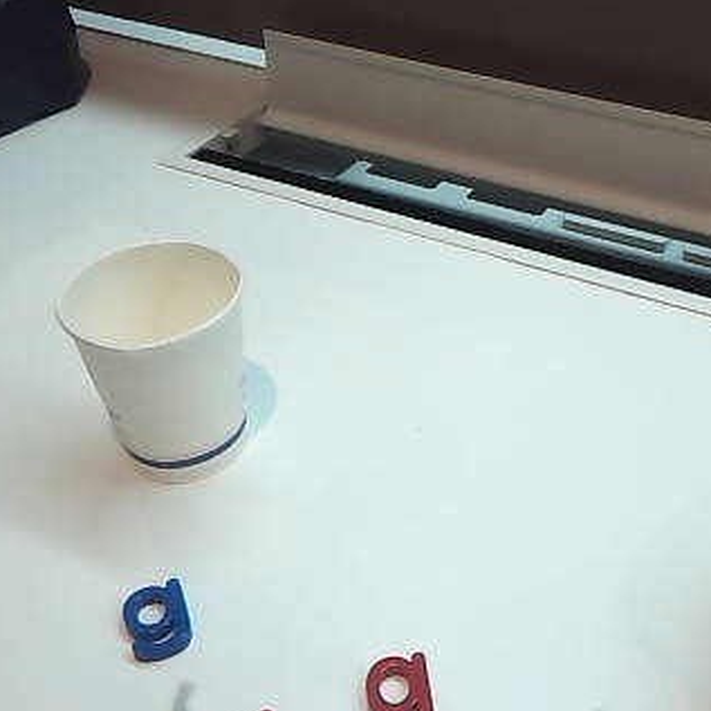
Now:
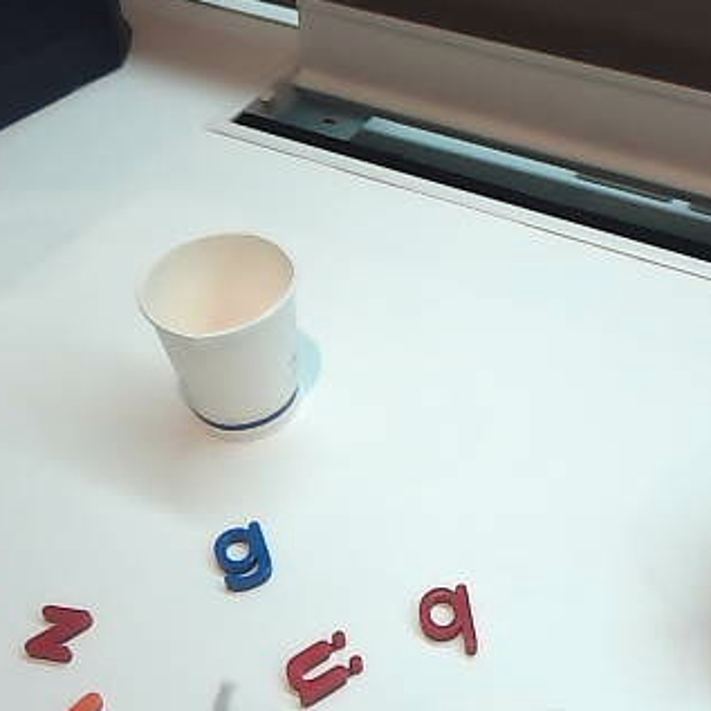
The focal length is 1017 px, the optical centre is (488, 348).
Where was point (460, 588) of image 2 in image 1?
[417, 658]
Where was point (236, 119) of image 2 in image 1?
[195, 155]
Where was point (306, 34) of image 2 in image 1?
[273, 72]
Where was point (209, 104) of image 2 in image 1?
[167, 140]
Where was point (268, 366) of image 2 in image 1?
[209, 391]
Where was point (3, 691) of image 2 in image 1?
out of view
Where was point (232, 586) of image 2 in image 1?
[140, 655]
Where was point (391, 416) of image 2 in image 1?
[345, 459]
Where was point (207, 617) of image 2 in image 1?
[107, 693]
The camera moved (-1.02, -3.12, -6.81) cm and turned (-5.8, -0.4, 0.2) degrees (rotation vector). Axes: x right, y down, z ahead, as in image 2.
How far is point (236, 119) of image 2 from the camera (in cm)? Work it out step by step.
Same point in image 1: (195, 155)
Lens distortion: small
Corrected for the turn = (195, 155) rotated by (5.8, 0.4, -0.2) degrees = (195, 47)
Parallax in y = 47 − 119 = -72 px
Pixels from centre = 47 − 348 = -301 px
Depth = (focal length × move down − pixels from centre × move ahead) ÷ parallax = (1017 × (-3.12) − (-301) × (-6.81)) ÷ (-72) = (-3173.04 − 2049.81) ÷ (-72) = -5222.85 ÷ (-72) = 72.5 cm
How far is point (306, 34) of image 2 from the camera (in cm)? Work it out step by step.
Same point in image 1: (273, 72)
Lens distortion: small
Corrected for the turn = (273, 72) rotated by (5.8, 0.4, -0.2) degrees = (272, -41)
Parallax in y = -41 − 34 = -75 px
Pixels from centre = -41 − 348 = -389 px
Depth = (focal length × move down − pixels from centre × move ahead) ÷ parallax = (1017 × (-3.12) − (-389) × (-6.81)) ÷ (-75) = (-3173.04 − 2649.09) ÷ (-75) = -5822.13 ÷ (-75) = 77.6 cm
